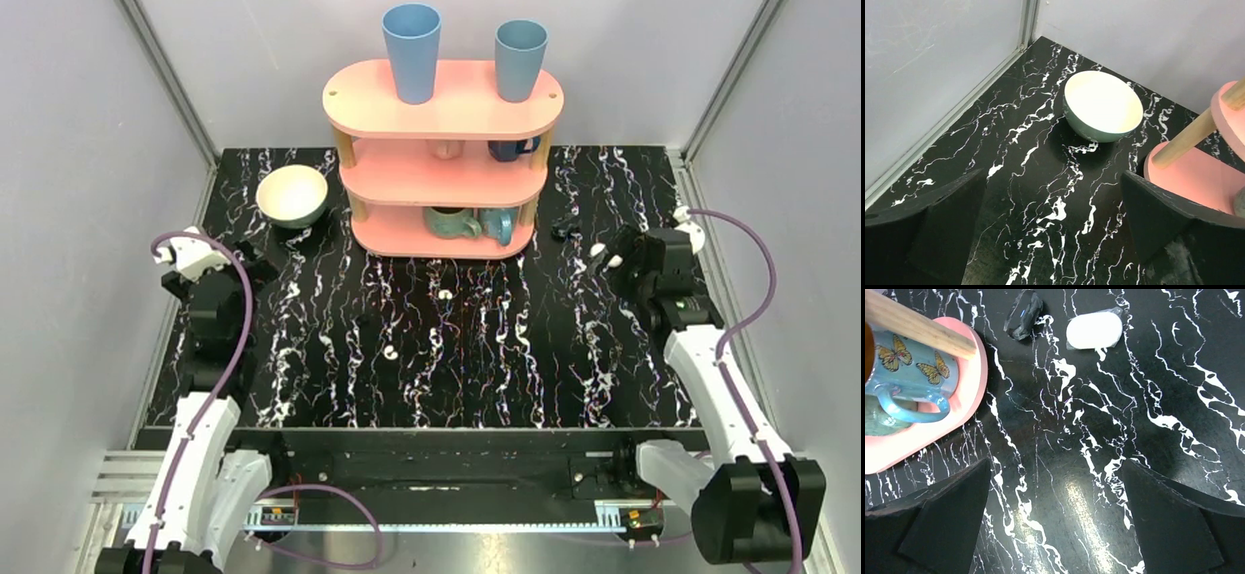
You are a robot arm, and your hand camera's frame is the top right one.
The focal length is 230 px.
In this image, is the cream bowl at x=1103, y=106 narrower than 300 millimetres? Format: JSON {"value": true}
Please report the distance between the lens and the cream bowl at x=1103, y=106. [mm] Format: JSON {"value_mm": 482}
